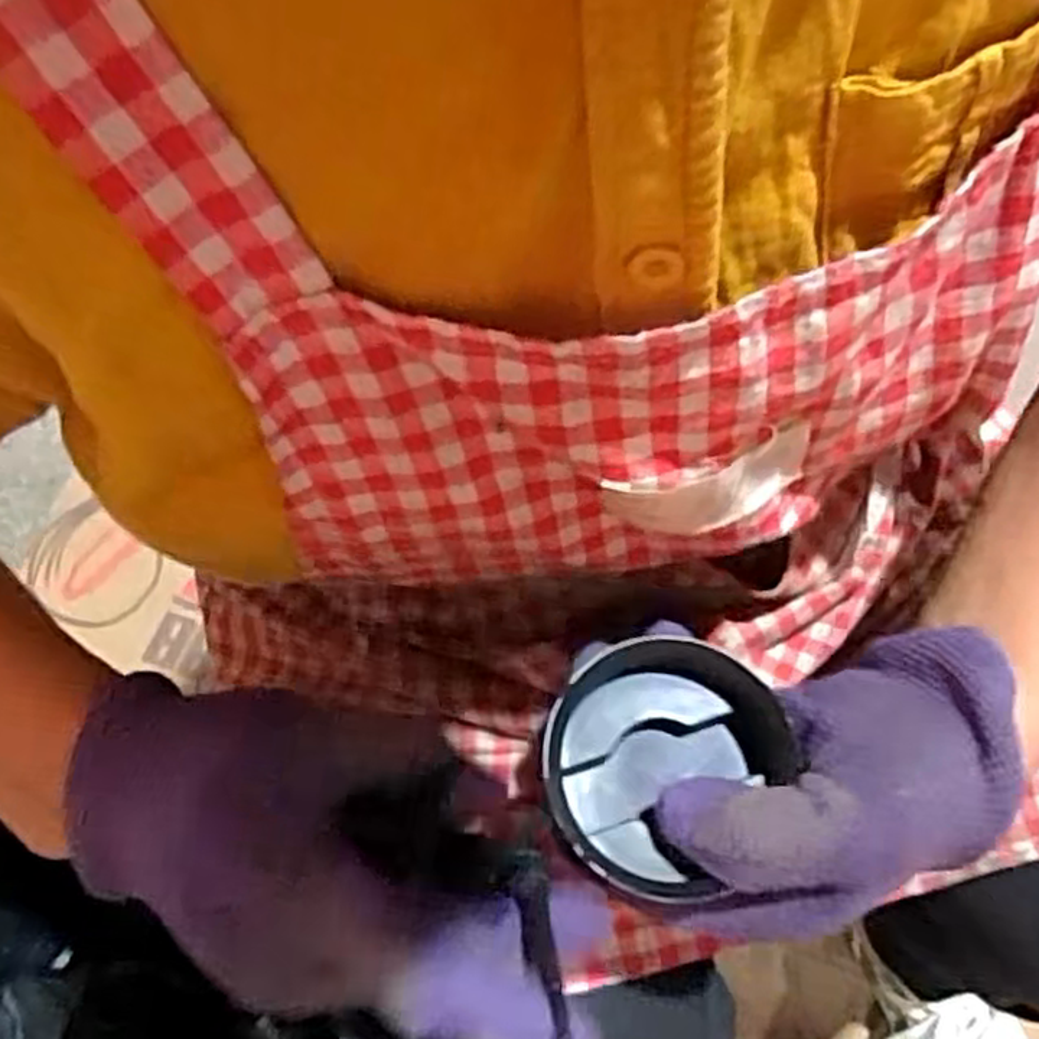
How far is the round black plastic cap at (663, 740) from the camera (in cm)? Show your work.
Edges: (670, 634), (672, 907)
Actual span: about 8.4 cm
Apparent span = sqrt((672 - 670)^2 + (907 - 634)^2) = 273 px
Focal length: about 980 px
Distance from the camera = focal length * actual span / apparent span = 980 * 8.4 / 273 = 30.2 cm
